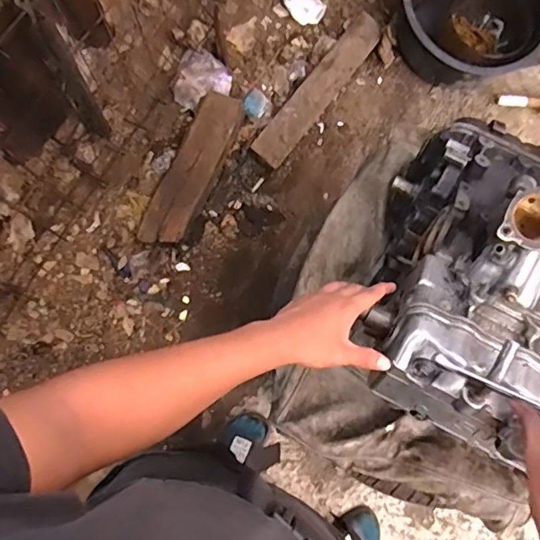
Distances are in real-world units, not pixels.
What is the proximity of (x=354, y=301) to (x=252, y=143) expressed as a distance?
0.976 metres

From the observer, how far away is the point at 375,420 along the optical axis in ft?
2.546

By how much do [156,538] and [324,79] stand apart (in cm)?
142.9

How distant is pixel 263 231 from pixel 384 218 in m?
0.632

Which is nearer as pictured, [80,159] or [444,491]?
[444,491]

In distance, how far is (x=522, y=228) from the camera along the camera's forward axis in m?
0.603

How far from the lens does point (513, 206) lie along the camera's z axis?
1.825 ft

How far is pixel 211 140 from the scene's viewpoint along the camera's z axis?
54.94 inches

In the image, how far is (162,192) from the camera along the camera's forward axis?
1.379 m

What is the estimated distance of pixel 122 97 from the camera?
1368 millimetres

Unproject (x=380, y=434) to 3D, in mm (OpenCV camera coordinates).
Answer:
(156, 231, 755)

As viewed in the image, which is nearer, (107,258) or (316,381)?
(316,381)

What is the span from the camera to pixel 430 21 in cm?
158.5

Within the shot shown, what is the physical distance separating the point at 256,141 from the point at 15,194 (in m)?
0.623

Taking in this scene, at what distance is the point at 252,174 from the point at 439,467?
0.953 metres

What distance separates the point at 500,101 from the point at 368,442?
3.993ft

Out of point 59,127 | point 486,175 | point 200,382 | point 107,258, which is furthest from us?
point 107,258

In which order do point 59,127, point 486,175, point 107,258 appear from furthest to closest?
1. point 107,258
2. point 59,127
3. point 486,175

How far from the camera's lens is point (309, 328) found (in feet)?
1.753

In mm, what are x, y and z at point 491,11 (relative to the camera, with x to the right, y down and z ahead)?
(641, -748, 1550)

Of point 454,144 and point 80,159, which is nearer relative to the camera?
point 454,144

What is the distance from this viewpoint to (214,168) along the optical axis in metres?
1.397

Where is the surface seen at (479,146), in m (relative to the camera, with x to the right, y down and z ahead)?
(0.286, -0.169, 0.732)
